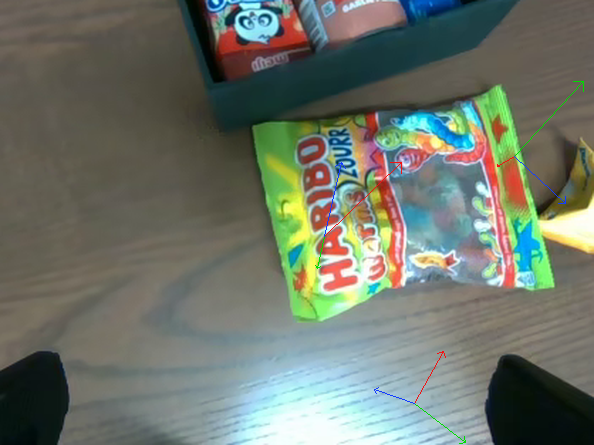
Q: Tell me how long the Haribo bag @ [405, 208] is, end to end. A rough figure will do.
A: 176 millimetres
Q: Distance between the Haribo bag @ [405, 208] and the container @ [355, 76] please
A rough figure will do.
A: 98 millimetres
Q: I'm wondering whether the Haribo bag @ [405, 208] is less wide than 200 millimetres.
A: Yes
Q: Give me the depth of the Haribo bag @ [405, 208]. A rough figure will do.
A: 298 millimetres
